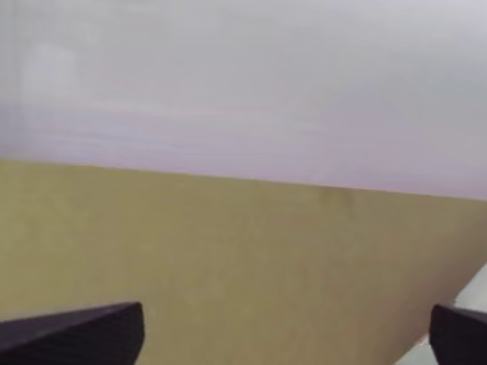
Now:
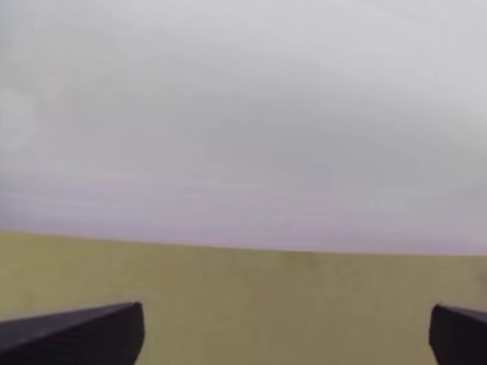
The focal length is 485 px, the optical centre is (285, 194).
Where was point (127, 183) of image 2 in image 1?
[152, 117]
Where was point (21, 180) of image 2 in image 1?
[42, 117]
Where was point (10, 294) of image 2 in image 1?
[20, 230]
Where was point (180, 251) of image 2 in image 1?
[205, 186]
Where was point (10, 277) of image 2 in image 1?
[21, 213]
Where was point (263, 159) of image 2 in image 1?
[297, 92]
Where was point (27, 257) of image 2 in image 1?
[40, 192]
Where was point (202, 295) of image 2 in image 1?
[227, 232]
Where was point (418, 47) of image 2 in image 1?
out of view
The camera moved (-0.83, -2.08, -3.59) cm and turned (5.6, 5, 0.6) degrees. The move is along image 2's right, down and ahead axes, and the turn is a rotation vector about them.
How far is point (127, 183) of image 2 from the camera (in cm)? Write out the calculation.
Same point in image 1: (152, 117)
Lens distortion: too large to triangulate
Depth by eye ≈ 57.3 cm
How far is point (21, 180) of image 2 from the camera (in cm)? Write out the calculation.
Same point in image 1: (42, 117)
Lens distortion: too large to triangulate
Depth by eye ≈ 52.3 cm
